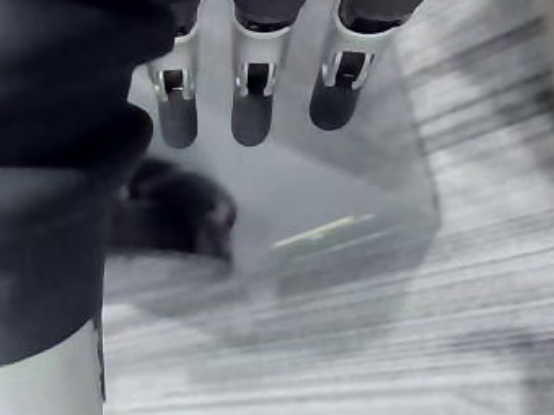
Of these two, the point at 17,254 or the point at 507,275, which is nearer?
the point at 17,254

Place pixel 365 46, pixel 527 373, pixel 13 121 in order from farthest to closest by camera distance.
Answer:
pixel 527 373
pixel 365 46
pixel 13 121

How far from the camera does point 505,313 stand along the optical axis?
1.887 feet

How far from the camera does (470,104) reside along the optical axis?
24.26 inches

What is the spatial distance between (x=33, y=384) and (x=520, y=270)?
575 mm

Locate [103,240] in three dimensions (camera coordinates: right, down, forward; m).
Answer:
(-0.028, 0.005, 0.077)

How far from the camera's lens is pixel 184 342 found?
81.0cm

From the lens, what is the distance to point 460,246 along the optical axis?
0.604m

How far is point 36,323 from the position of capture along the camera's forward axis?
0.073 metres

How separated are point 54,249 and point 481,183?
0.592 meters

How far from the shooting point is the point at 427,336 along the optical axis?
612mm

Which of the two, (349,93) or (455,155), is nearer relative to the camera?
(349,93)

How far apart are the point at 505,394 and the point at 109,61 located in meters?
0.611

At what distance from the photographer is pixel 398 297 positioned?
63.4 cm

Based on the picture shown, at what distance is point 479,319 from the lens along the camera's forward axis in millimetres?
588

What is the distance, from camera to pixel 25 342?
0.242ft

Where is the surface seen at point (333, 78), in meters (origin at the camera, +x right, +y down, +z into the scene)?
(0.015, -0.035, 0.142)

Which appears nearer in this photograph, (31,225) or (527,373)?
(31,225)

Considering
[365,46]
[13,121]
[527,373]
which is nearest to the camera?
[13,121]

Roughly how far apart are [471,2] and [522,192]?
227 mm

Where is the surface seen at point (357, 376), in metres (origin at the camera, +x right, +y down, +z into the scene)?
(0.100, 0.217, 0.651)

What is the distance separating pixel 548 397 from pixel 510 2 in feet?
1.378

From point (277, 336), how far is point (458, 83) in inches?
15.52
